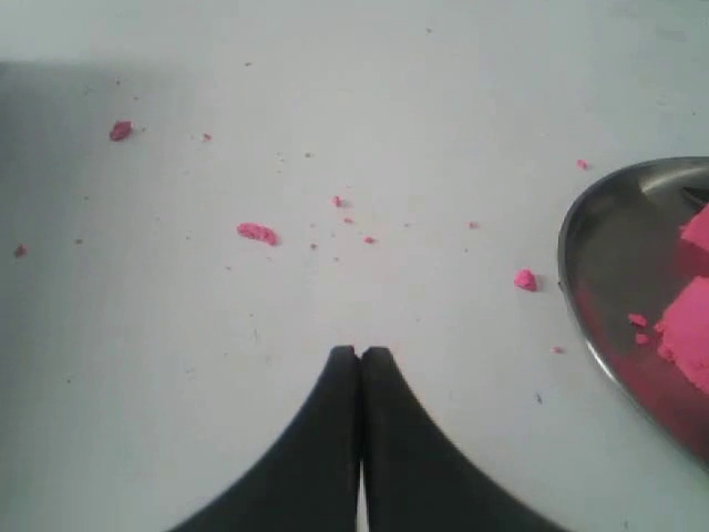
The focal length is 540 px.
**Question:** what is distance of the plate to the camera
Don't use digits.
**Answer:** thirty centimetres

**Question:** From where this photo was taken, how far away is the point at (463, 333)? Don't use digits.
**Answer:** twenty-eight centimetres

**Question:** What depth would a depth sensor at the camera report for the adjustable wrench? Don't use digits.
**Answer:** not visible

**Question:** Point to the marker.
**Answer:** no marker visible

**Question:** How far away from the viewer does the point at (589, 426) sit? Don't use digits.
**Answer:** twenty-five centimetres

